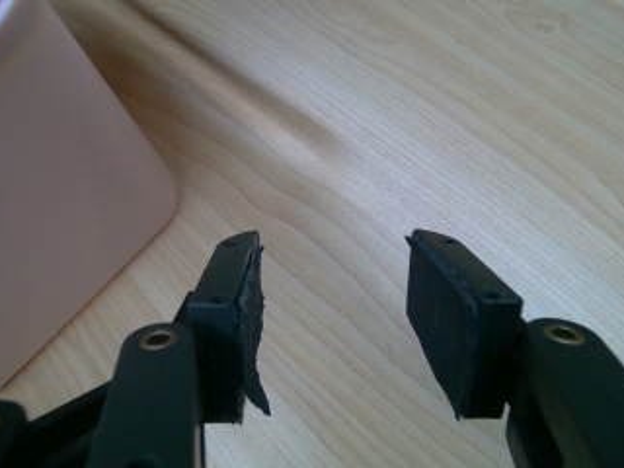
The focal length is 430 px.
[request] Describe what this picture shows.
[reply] Two black gripper fingers are held open above a light wood-grain surface, with part of a smooth pink object at the left edge.
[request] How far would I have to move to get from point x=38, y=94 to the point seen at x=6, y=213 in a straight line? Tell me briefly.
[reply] Somewhere around 4.3 centimetres.
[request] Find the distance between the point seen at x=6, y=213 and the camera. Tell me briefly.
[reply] 13.5 centimetres, roughly.
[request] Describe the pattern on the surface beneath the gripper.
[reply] Light, wavy wood grain
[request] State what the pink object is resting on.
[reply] The pink object is on a light wooden surface.
